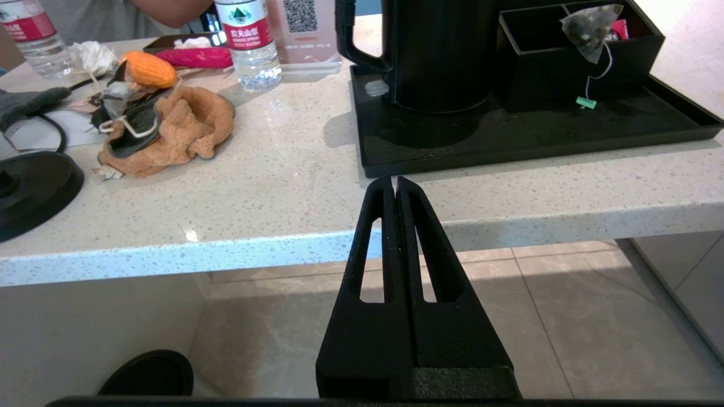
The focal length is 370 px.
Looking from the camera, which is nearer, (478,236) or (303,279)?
(478,236)

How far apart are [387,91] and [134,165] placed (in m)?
0.296

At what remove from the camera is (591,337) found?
111.1cm

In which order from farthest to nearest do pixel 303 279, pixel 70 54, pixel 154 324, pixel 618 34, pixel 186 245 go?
pixel 303 279 → pixel 154 324 → pixel 70 54 → pixel 618 34 → pixel 186 245

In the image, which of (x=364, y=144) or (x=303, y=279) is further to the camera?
(x=303, y=279)

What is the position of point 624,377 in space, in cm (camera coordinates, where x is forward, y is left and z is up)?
(103.0, -72.8, -46.9)

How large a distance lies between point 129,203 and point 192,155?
0.080m

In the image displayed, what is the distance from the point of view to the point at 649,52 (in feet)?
1.359

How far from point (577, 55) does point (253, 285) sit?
1.230 m

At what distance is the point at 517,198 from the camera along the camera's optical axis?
13.37 inches

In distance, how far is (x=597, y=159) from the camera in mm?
365

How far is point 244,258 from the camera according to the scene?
1.051 feet

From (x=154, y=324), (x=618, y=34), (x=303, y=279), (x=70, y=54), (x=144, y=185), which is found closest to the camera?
(x=144, y=185)

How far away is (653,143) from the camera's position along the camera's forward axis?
367 mm

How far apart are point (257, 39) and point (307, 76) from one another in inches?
3.59

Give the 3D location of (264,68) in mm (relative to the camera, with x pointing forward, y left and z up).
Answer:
(516, 142, 200)

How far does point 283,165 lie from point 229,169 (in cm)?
5.7

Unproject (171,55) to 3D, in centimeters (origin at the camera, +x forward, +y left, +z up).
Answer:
(57.8, 30.7, 24.6)

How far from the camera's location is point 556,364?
3.434ft

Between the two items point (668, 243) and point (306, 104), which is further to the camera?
point (668, 243)

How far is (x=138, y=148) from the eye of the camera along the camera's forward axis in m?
0.372

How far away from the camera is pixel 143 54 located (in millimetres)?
544

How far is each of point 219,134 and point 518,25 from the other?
15.07 inches
